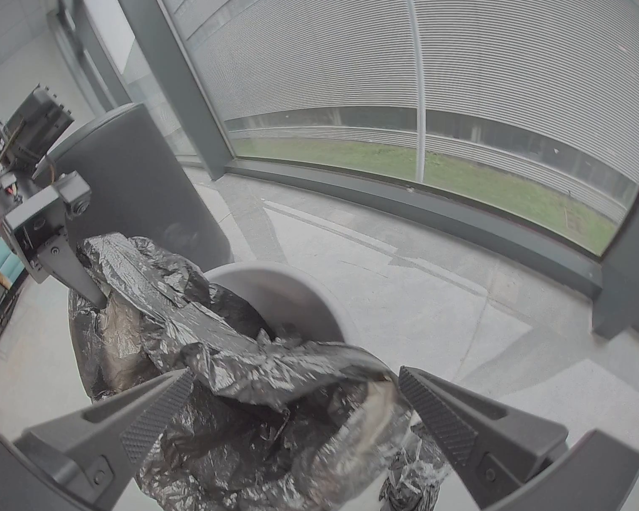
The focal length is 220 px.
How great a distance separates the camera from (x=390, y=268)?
462 millimetres

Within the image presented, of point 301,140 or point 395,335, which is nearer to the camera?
point 395,335

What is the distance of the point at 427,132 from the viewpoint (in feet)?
1.42

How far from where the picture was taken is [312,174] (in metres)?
0.70

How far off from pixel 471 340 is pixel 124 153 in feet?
2.12

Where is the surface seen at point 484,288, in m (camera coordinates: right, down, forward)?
(0.334, 0.062, 0.383)

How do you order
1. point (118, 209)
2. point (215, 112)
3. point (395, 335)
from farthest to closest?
point (215, 112) > point (395, 335) > point (118, 209)

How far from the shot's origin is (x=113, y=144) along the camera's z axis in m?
0.21

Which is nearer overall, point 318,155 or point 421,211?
point 421,211

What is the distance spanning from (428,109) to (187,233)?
559 mm

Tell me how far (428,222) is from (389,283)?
197 millimetres

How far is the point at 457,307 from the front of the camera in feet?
1.23

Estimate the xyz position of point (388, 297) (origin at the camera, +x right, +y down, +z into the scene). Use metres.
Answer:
(0.136, 0.081, 0.420)

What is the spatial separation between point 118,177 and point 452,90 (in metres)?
0.61

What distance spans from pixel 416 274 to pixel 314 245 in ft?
0.83

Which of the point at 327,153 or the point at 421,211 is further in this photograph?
the point at 327,153

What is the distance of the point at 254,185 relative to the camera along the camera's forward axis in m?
0.84

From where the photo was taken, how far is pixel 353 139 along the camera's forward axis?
570mm

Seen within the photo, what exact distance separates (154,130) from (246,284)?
0.33m

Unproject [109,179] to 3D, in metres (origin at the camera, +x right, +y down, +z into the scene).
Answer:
(-0.306, -0.117, 0.224)

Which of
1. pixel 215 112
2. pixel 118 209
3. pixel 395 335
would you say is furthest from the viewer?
pixel 215 112

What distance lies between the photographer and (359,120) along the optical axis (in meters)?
0.52

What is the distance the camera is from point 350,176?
0.65 metres
